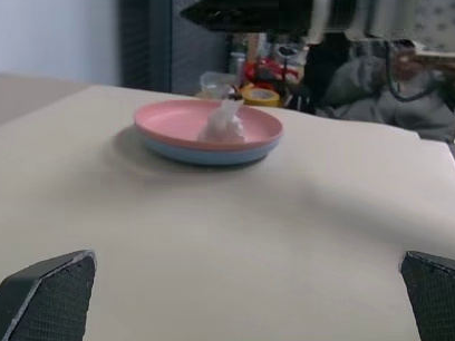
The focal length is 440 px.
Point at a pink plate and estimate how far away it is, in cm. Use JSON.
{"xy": [171, 122], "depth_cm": 61.0}
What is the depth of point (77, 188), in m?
0.443
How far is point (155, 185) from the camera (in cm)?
46.0
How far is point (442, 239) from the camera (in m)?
0.400
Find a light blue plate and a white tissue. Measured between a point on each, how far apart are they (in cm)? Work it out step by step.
Light blue plate: at (183, 155), depth ≈ 50.0 cm
White tissue: at (223, 129), depth ≈ 49.9 cm
Gap across the image ≈ 5.4 cm
Depth gap = 50.0 − 49.9 = 0.1 cm
Distance = √(gap across the image² + depth gap²) = √(5.4² + 0.1²) = 5.4 cm
